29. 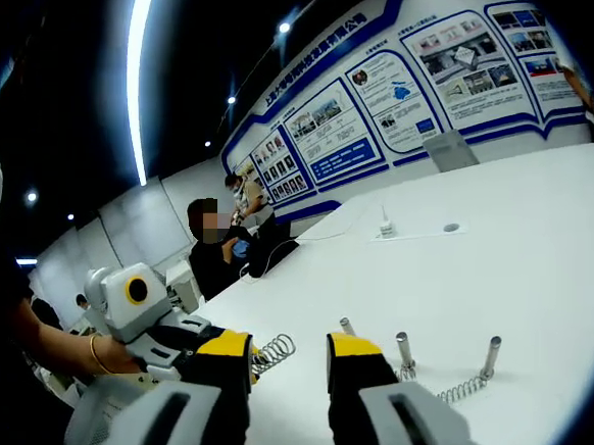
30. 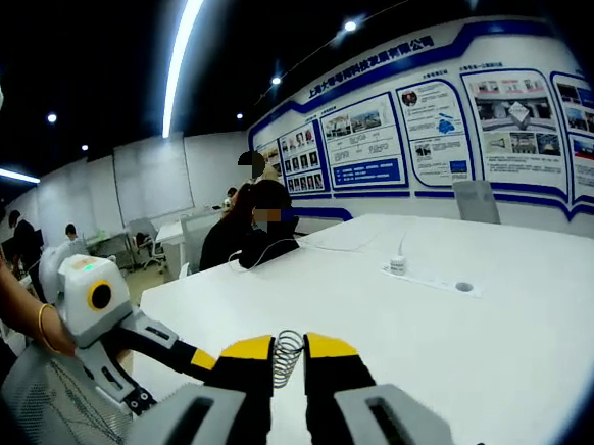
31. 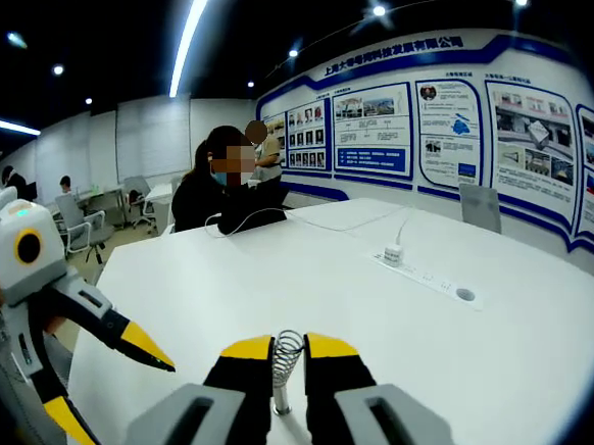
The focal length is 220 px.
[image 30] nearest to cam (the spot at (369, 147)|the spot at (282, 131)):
spot at (369, 147)
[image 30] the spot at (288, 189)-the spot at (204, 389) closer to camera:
spot at (204, 389)
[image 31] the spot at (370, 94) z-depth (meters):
2.07
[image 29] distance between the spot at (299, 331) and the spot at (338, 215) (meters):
0.74
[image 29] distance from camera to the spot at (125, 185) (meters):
3.47
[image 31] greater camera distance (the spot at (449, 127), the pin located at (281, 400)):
spot at (449, 127)
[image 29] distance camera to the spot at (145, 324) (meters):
0.15
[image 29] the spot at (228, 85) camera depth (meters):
2.80
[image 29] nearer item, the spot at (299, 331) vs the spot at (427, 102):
spot at (299, 331)
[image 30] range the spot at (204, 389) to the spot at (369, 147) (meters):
2.60
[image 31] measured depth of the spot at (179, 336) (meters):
0.22
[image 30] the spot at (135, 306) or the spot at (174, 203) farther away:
spot at (174, 203)
